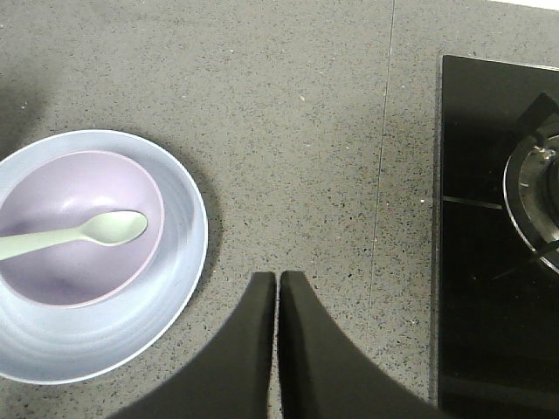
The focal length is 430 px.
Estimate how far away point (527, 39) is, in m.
0.529
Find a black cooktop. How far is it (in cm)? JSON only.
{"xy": [498, 322], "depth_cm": 37.0}
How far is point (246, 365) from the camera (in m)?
0.073
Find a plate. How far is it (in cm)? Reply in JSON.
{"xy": [51, 345], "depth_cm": 34.4}
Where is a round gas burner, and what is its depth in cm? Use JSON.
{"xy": [530, 181], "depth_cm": 42.6}
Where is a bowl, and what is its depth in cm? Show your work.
Location: (80, 185)
Edges: (82, 151), (82, 305)
Size in pixels = 305 - 151 = 154 px
Physical size: about 13.1 cm
Depth = focal length * physical size / size in pixels = 430 * 13.1 / 154 = 36.6 cm
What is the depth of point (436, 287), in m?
0.388
